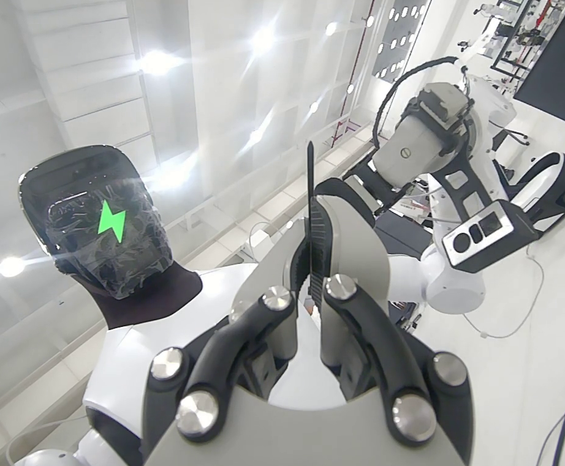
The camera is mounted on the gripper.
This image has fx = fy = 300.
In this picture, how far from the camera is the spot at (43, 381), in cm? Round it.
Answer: Roughly 317 cm.
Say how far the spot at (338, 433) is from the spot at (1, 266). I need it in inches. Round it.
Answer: My estimate is 143 in.
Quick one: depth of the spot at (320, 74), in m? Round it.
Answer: Roughly 4.74 m.
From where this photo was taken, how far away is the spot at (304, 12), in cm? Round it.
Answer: Somewhere near 376 cm.
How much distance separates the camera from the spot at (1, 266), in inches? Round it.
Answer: The spot at (1, 266) sits about 104 in away.
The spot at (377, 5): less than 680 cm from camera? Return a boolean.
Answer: True
